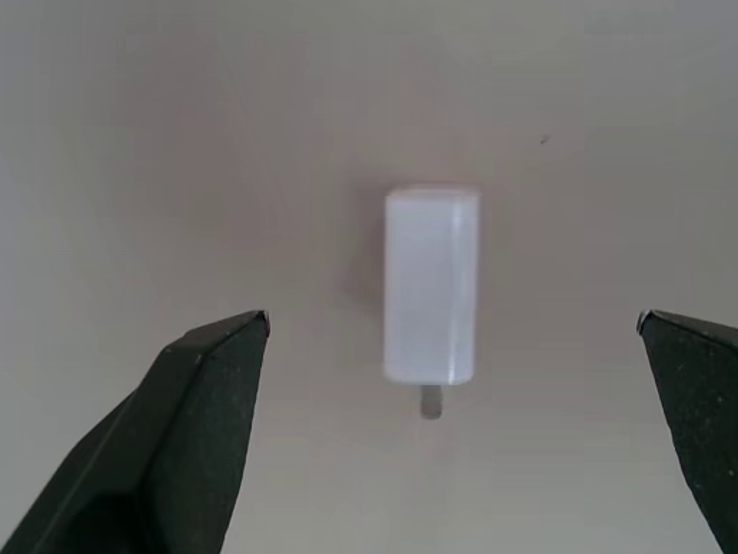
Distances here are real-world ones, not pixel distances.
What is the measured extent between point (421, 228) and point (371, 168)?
1.47 inches

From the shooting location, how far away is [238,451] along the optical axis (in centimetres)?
8.5

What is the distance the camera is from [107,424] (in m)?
0.067

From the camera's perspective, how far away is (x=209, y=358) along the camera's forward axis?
0.251ft

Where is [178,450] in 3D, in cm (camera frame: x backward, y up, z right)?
(-6.5, -2.0, -2.2)

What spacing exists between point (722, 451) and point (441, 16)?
12.4cm

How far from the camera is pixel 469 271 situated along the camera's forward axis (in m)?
0.136

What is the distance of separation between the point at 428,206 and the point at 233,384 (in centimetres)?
6.5

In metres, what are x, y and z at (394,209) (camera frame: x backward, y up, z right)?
(-0.132, 0.016, 0.006)

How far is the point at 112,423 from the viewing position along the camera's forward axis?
67 mm

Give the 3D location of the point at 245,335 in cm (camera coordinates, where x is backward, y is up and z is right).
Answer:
(-9.2, -1.0, -2.0)

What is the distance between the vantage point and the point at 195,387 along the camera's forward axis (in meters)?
0.071

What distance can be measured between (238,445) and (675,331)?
71 millimetres

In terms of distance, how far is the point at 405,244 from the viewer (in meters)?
0.134

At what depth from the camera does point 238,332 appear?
8.9 cm

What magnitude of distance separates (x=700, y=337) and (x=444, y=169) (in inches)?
3.62

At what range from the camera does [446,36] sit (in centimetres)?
15.1
